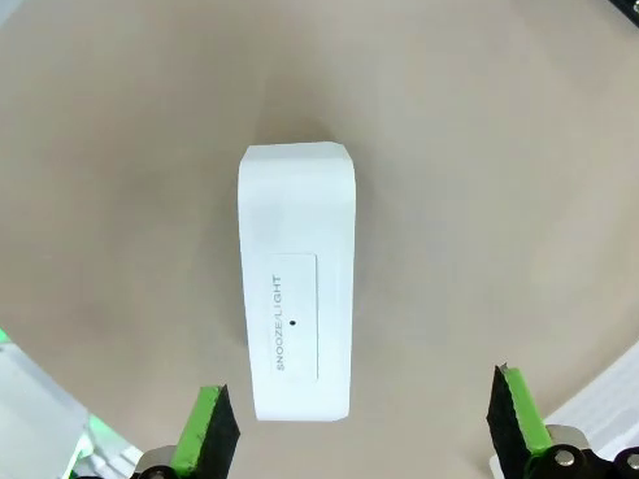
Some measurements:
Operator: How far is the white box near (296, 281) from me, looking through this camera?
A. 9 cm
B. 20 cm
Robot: B.
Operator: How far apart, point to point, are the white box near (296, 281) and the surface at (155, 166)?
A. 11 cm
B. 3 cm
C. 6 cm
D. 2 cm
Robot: A.
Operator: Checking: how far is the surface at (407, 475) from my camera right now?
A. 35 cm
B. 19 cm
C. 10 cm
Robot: A.
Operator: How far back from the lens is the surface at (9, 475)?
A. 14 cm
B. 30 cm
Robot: B.
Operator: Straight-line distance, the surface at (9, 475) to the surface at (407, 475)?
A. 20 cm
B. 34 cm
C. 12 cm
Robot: B.
